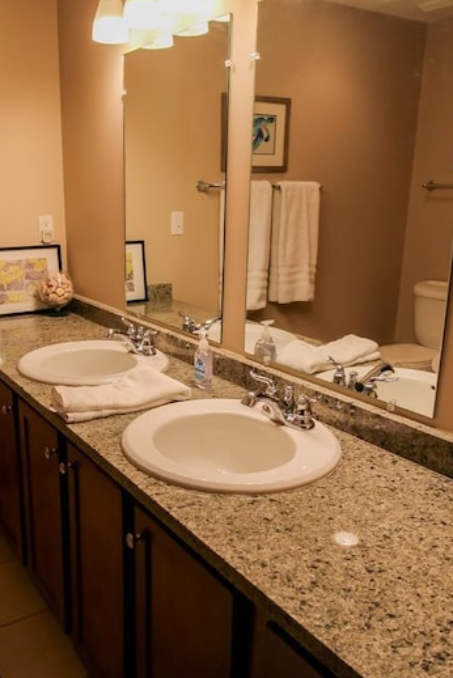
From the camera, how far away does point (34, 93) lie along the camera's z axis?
2.54 meters

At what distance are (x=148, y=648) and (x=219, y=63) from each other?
1.47m

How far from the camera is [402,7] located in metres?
1.28

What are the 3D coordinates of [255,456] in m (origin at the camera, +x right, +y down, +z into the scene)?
(0.06, 0.28, 1.46)

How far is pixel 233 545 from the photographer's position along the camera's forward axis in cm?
95

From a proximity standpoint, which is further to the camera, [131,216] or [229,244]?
[131,216]

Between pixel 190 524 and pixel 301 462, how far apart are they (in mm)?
310

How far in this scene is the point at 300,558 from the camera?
0.93 metres

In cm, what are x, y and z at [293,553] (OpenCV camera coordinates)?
(10, 33, 94)

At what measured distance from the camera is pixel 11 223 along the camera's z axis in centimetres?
257

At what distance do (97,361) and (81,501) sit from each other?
73 centimetres

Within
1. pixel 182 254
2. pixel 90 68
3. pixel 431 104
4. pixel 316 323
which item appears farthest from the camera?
pixel 90 68

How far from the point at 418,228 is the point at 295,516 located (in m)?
0.63

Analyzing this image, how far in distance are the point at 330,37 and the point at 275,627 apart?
4.07 ft

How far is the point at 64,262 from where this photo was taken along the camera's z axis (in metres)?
2.74

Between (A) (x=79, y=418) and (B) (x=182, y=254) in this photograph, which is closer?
(A) (x=79, y=418)

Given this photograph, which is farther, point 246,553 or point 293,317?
point 293,317

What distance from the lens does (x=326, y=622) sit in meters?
0.79

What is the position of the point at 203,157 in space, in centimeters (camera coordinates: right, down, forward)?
(-7, -53, 183)

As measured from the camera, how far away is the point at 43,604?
6.63 feet

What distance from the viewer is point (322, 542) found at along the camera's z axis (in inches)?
38.5

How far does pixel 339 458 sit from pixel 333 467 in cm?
5

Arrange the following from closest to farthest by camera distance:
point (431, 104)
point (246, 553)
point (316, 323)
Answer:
point (246, 553), point (431, 104), point (316, 323)
